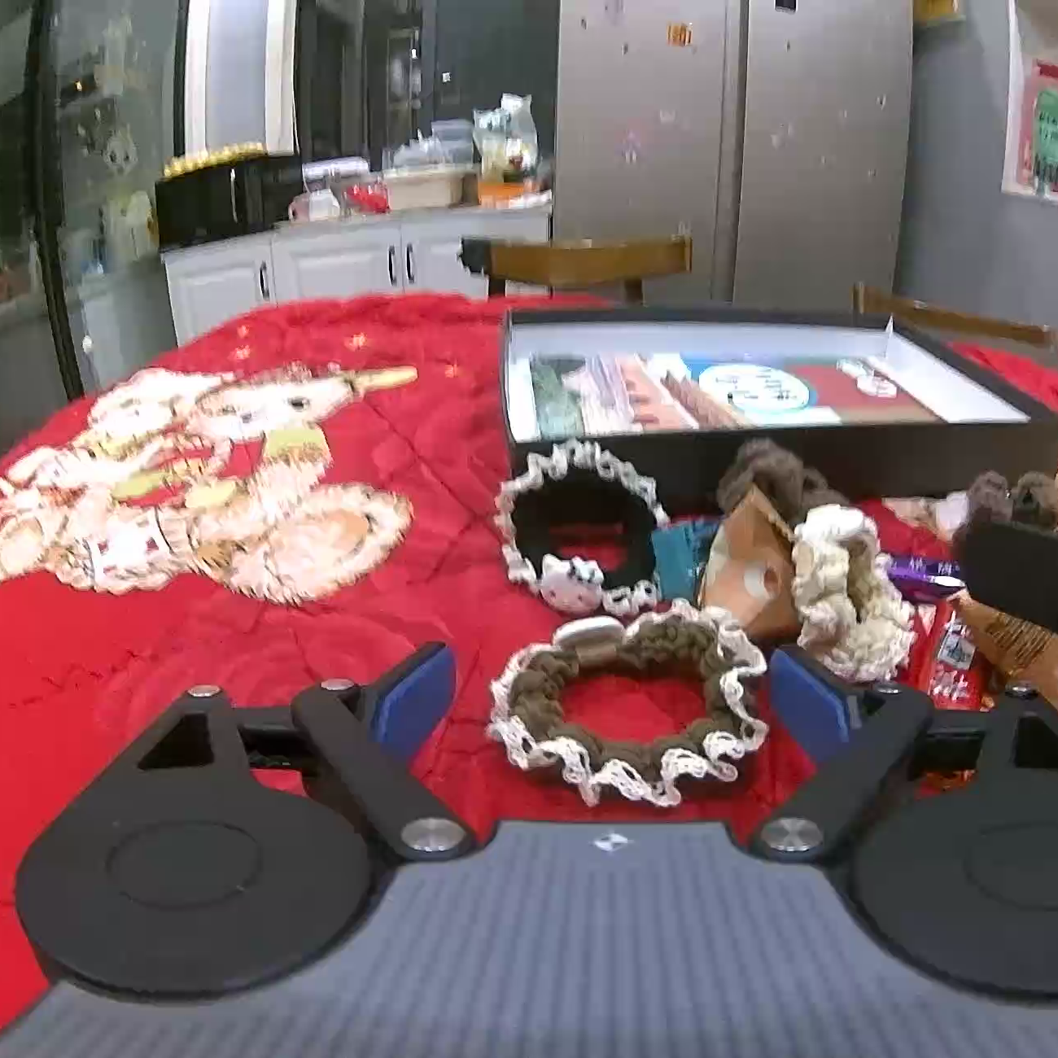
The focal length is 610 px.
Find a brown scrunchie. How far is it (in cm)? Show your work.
Location: (679, 644)
Edge pixels: (530, 735), (719, 683)
Size in pixels = sqrt((719 - 530)^2 + (735 - 683)^2) = 196 px
True size: about 5.4 cm
Depth = focal length * true size / size in pixels = 610 * 5.4 / 196 = 16.8 cm
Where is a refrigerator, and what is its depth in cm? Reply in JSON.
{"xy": [743, 126], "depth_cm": 126.2}
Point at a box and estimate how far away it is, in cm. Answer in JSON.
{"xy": [874, 402], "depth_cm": 38.2}
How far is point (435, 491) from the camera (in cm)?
28.3
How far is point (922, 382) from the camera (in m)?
0.419
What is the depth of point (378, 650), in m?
0.193
